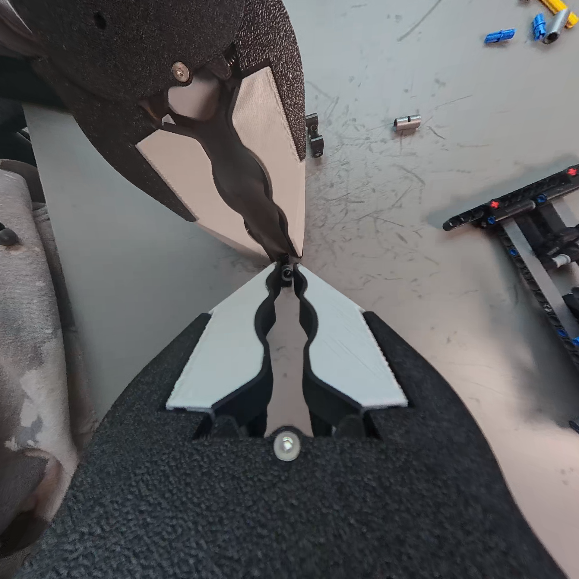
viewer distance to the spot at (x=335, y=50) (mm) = 178
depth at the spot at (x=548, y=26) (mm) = 161
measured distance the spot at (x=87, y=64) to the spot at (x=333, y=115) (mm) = 147
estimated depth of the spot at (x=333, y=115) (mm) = 178
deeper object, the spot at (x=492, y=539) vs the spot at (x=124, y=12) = spot at (x=124, y=12)
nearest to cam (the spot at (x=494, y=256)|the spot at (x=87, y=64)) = spot at (x=87, y=64)
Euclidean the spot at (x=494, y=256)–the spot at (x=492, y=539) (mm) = 179
